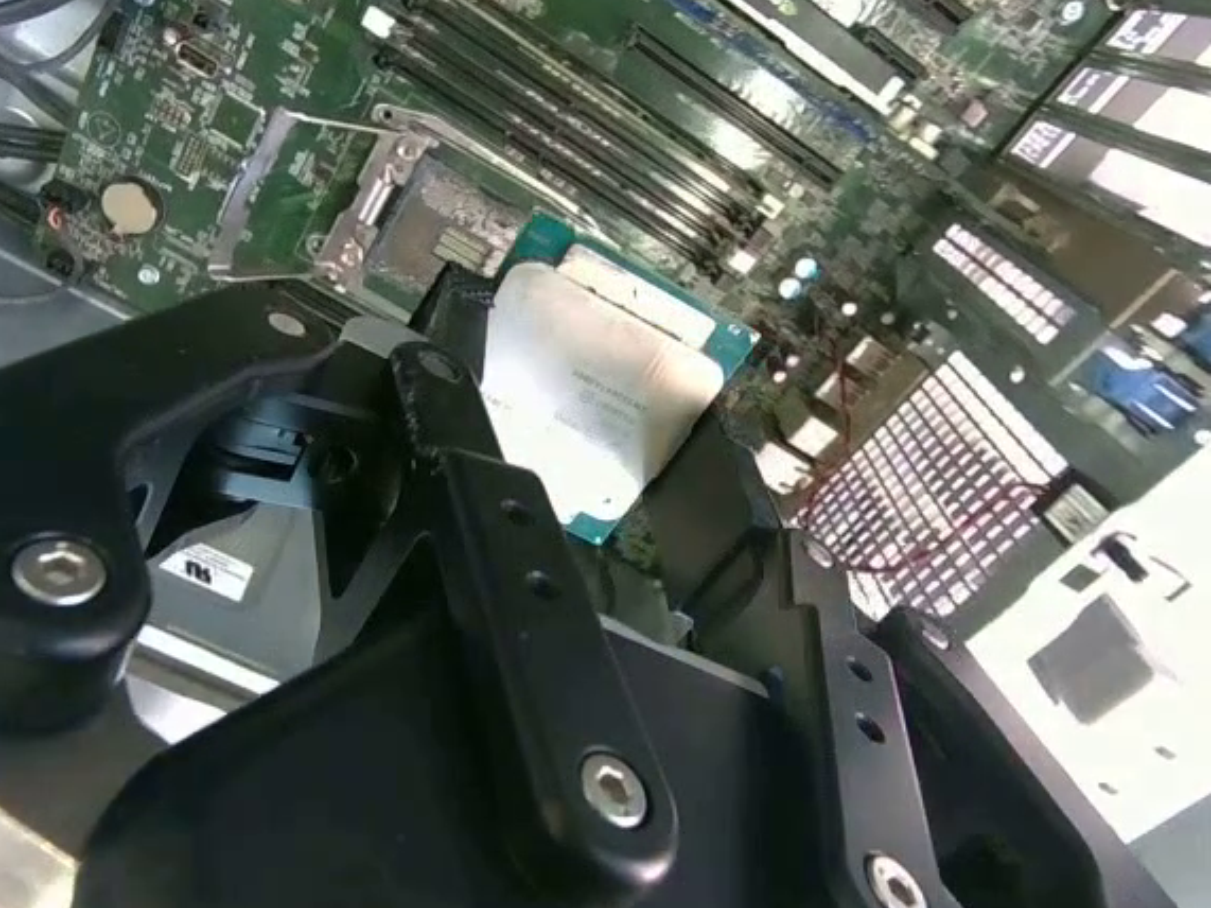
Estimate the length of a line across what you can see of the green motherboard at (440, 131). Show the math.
Actual size ~ 33.9 cm
Edges: (73, 131), (1014, 131)
Size in the image = 1014 - 73 = 941 px
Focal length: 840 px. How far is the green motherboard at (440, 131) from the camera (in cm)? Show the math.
Distance from the camera = focal length * actual size / size in the image = 840 * 33.9 / 941 = 30.3 cm
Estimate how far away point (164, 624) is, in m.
0.23
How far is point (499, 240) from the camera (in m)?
0.32
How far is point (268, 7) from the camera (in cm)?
28.2
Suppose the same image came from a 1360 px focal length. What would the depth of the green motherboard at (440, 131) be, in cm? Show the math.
Distance from the camera = focal length * actual size / size in the image = 1360 * 33.9 / 941 = 49.0 cm
